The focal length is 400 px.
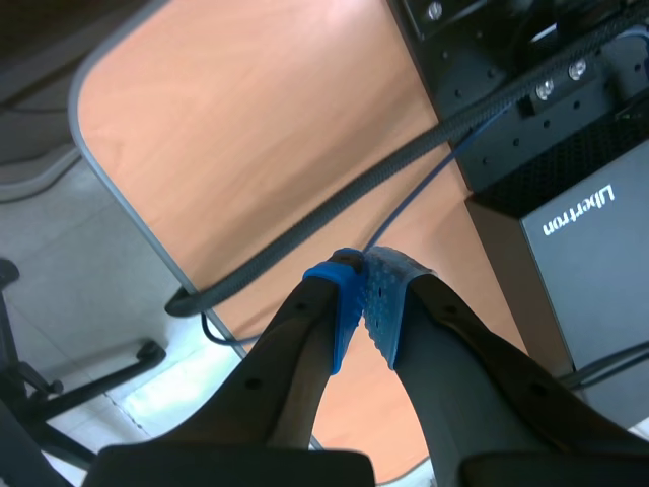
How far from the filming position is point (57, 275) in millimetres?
1035

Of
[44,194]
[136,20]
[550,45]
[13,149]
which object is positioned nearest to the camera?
[136,20]

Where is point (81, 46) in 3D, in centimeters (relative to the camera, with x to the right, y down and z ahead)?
(-27.7, -23.1, 44.4)

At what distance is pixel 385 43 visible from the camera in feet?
0.972

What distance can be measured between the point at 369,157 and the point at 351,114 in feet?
0.121

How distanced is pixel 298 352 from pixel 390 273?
0.044m

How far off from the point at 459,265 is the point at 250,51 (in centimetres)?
25.0

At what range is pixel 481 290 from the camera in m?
0.378

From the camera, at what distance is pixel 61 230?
1.003 meters

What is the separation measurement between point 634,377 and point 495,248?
0.525 feet

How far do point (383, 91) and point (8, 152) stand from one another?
876mm

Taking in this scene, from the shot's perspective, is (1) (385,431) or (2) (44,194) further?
(2) (44,194)

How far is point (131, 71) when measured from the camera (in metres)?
0.274

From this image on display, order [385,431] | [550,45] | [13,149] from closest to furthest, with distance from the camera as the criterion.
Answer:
[550,45] → [385,431] → [13,149]

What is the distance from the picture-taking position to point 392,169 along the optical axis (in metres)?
0.292

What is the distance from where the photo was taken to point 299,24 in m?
0.283

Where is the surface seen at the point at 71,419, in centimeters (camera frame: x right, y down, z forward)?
(-75.1, 49.4, 115.6)

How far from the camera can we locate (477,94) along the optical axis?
313 mm

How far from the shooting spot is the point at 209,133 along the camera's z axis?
29.5 centimetres

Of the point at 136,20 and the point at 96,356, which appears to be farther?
the point at 96,356

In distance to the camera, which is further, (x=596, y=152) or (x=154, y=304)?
(x=154, y=304)

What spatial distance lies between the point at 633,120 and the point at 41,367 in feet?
4.504

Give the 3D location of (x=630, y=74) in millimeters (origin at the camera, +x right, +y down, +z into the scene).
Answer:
(251, -147, 327)
